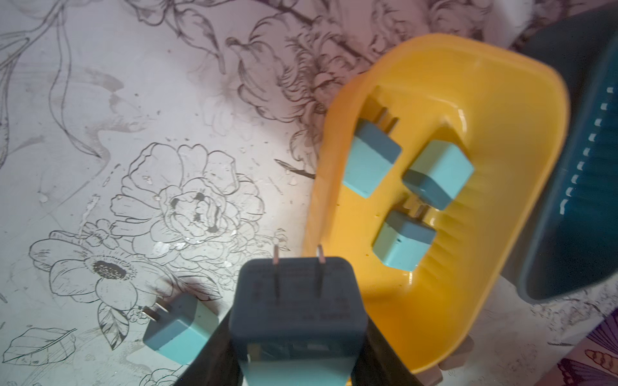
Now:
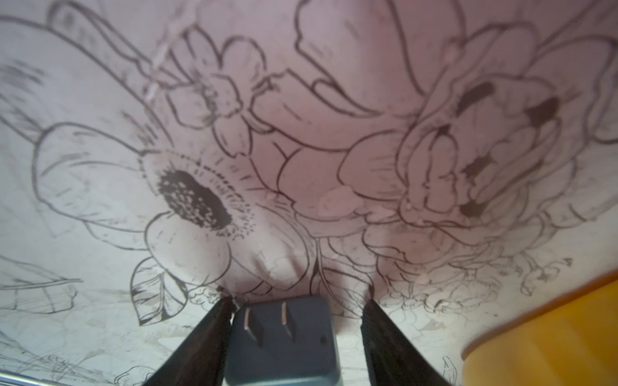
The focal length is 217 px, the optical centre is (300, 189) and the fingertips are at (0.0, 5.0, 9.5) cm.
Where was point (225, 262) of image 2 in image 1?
[134, 292]
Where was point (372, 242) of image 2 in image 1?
[188, 257]
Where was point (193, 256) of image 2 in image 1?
[119, 294]
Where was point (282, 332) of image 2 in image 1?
[166, 313]
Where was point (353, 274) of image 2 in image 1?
[194, 274]
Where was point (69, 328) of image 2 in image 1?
[76, 368]
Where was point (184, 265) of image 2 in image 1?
[118, 300]
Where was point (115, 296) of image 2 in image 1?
[94, 332]
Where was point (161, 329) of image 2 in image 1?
[124, 348]
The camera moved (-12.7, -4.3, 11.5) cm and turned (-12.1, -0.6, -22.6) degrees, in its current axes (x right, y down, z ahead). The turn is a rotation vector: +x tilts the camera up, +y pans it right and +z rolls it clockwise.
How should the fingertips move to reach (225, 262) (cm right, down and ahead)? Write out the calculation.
Match in image 1: (134, 292)
Lens distortion: small
Without the rotation = (134, 292) rotated by (12.1, 0.6, 22.6) degrees = (128, 175)
Shift in x = 128 - 225 = -97 px
Pixels from centre = 128 - 300 = -172 px
Depth = (focal length × move right - pixels from centre × move ahead) / shift = (217 × (-12.7) - (-172) × 11.5) / (-97) = (-2755.9 - (-1978)) / (-97) = -777.9 / (-97) = 8.0 cm
Right of the camera ≈ -2.8 cm
Down from the camera ≈ 2.5 cm
Offset = (right, down, depth) - fingertips = (-2.8, 2.5, 8.0) - (0.0, 5.0, 9.5) = (-2.8, -2.5, -1.5) cm
If I closed now, would that point be between the fingertips? no
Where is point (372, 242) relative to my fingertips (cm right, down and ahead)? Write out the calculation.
Match in image 1: (188, 257)
Lens distortion: small
Without the rotation = (188, 257) rotated by (12.1, 0.6, 22.6) degrees = (185, 164)
Shift in x = 185 - 372 = -187 px
Pixels from centre = 185 - 300 = -115 px
Depth = (focal length × move right - pixels from centre × move ahead) / shift = (217 × (-12.7) - (-115) × 11.5) / (-187) = (-2755.9 - (-1322.5)) / (-187) = -1433.4 / (-187) = 7.7 cm
Right of the camera = (x - centre x) × depth / focal length = (372 - 300) × 7.7 / 217 = 2.6 cm
Down from the camera = (y - centre y) × depth / focal length = (242 - 189) × 7.7 / 217 = 1.9 cm
Offset = (right, down, depth) - fingertips = (2.6, 1.9, 7.7) - (0.0, 5.0, 9.5) = (2.6, -3.1, -1.8) cm
If I closed now, would that point be between the fingertips? no
